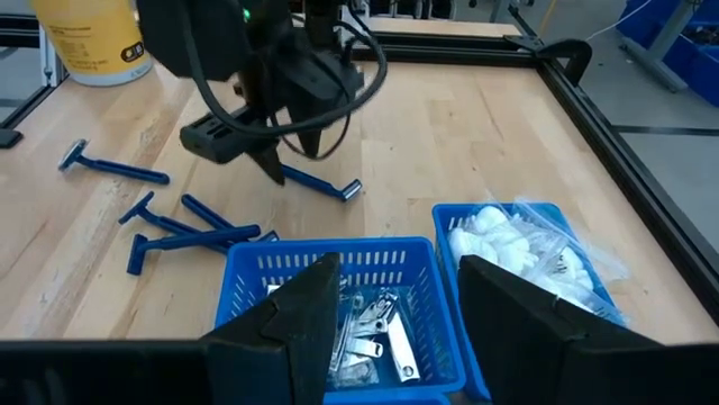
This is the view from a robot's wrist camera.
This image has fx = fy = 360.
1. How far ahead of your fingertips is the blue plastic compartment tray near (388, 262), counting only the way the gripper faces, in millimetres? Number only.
162
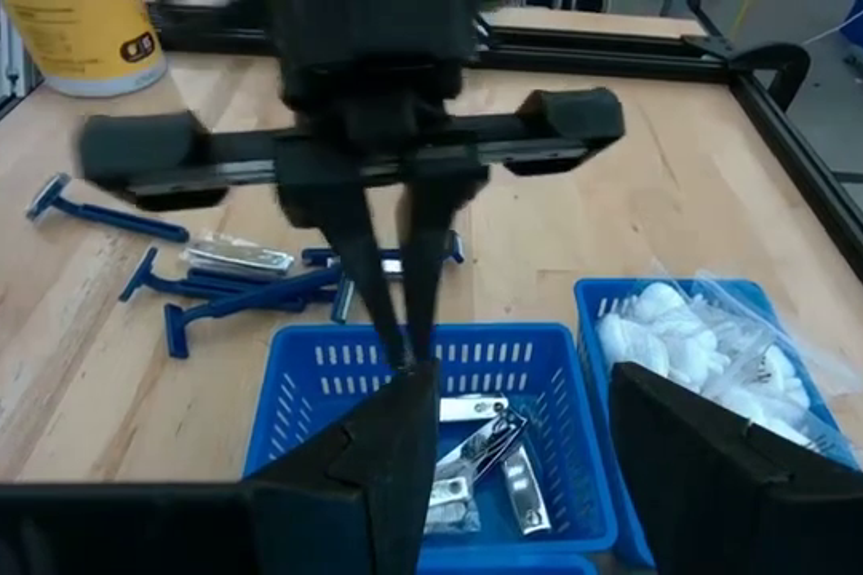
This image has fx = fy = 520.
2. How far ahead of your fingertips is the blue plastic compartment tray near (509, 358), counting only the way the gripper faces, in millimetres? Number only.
156
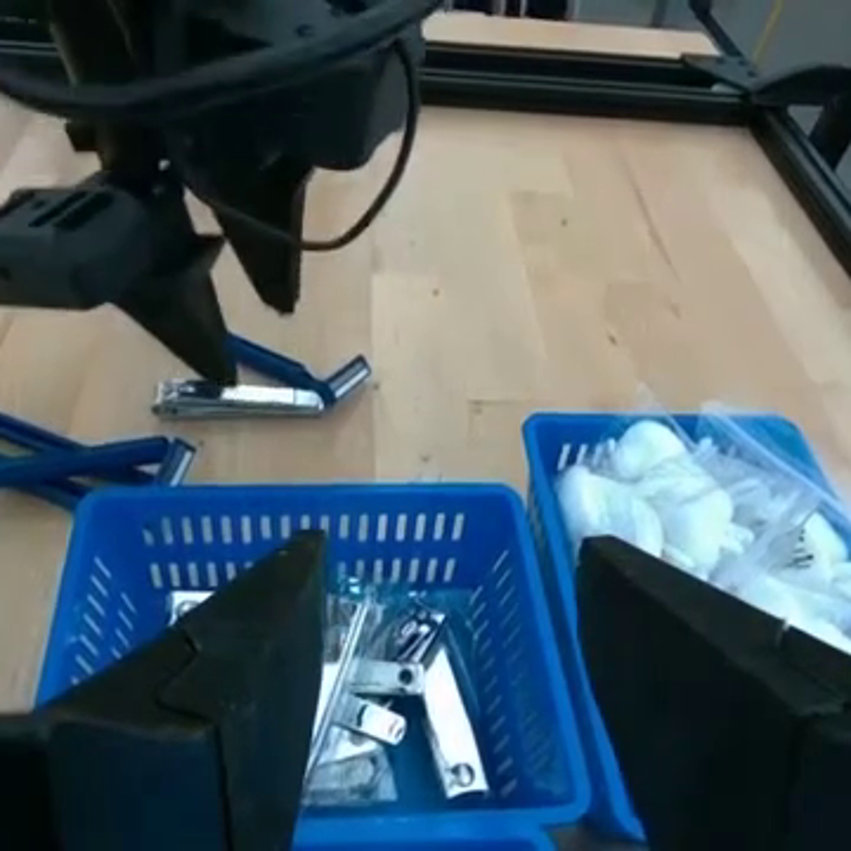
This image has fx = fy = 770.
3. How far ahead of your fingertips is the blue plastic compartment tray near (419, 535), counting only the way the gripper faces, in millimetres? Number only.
155
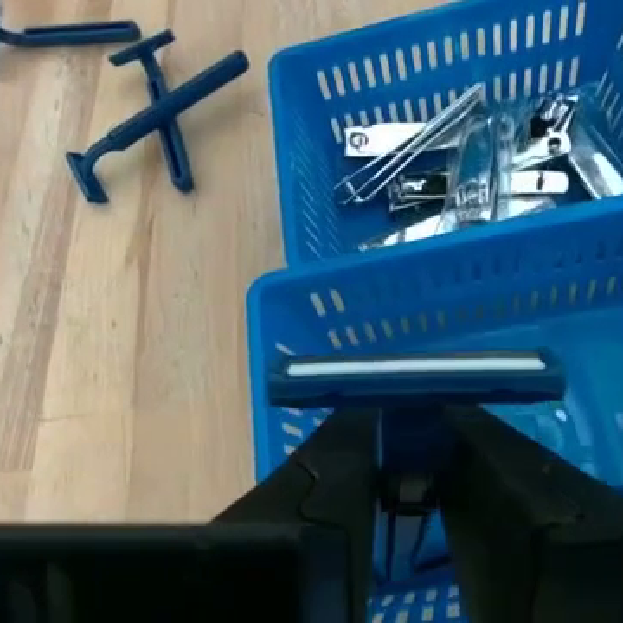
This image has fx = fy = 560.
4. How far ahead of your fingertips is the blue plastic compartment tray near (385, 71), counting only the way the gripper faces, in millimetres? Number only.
169
